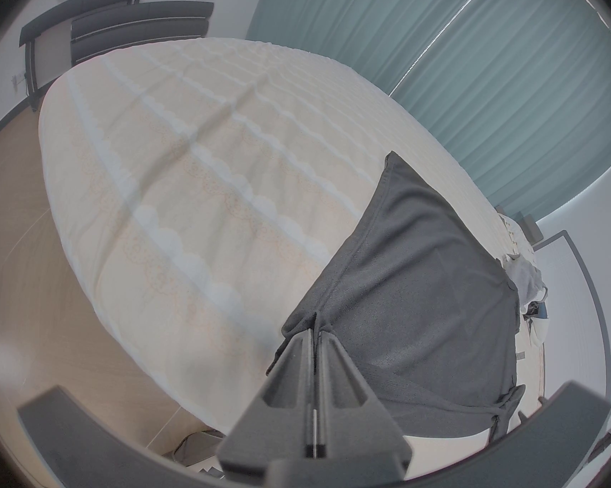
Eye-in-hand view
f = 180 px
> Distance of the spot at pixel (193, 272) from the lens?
The spot at pixel (193, 272) sits about 4.4in away.
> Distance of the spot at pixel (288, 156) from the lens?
The spot at pixel (288, 156) sits about 7.9in away.
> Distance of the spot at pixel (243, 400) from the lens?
The spot at pixel (243, 400) sits about 3.7in away.
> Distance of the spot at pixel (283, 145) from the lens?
The spot at pixel (283, 145) sits about 8.0in away.
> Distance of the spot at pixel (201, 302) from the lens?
The spot at pixel (201, 302) sits about 4.2in away.
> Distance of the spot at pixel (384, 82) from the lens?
The spot at pixel (384, 82) sits about 42.4in away.
